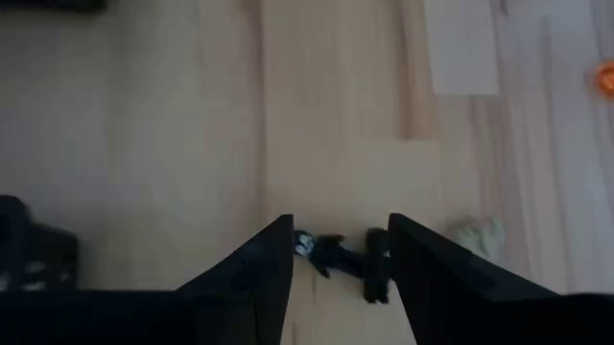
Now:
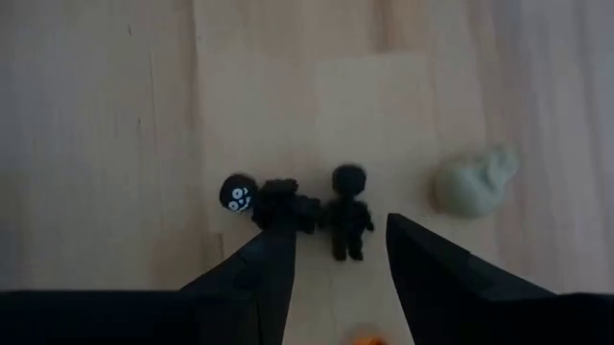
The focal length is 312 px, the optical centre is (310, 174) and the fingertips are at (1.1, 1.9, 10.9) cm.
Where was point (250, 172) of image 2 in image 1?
[306, 228]
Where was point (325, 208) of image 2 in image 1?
[360, 260]
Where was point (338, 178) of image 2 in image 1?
[372, 237]
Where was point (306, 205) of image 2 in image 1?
[348, 257]
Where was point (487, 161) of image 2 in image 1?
[482, 232]
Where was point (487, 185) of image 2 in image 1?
[482, 251]
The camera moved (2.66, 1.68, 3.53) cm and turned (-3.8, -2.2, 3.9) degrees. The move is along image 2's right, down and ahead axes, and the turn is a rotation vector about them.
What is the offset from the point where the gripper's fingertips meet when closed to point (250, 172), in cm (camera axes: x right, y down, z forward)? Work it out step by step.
In image 1: (306, 228)
Lens distortion: small
Without the rotation = (306, 228) rotated by (3.8, 2.2, -3.9) degrees = (321, 207)
Disparity in x = 321 - 250 = 71 px
Pixels from centre = 321 - 310 = 11 px
Depth = (focal length · move right - pixels from centre · move ahead) / disparity = (312 · 2.66 - 11 · 3.53) / 71 = (829.92 - 38.83) / 71 = 791.09 / 71 = 11.1 cm
Right of the camera = (x - centre x) · depth / focal length = (250 - 310) · 11.1 / 312 = -2.1 cm
Down from the camera = (y - centre y) · depth / focal length = (172 - 174) · 11.1 / 312 = -0.1 cm
From the fingertips = (right, down, depth) - fingertips = (-2.1, -0.1, 11.1) - (1.1, 1.9, 10.9) = (-3.2, -2.0, 0.2) cm
Is that point where the fingertips would close? maybe
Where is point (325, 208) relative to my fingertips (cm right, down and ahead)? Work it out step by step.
In image 1: (360, 260)
Lens distortion: small
Without the rotation = (360, 260) rotated by (3.8, 2.2, -3.9) degrees = (376, 235)
Disparity in x = 376 - 325 = 51 px
Pixels from centre = 376 - 310 = 66 px
Depth = (focal length · move right - pixels from centre · move ahead) / disparity = (312 · 2.66 - 66 · 3.53) / 51 = (829.92 - 232.98) / 51 = 596.94 / 51 = 11.7 cm
Right of the camera = (x - centre x) · depth / focal length = (325 - 310) · 11.7 / 312 = 0.6 cm
Down from the camera = (y - centre y) · depth / focal length = (208 - 174) · 11.7 / 312 = 1.3 cm
From the fingertips = (right, down, depth) - fingertips = (0.6, 1.3, 11.7) - (1.1, 1.9, 10.9) = (-0.5, -0.6, 0.8) cm
Is that point where the fingertips would close? maybe
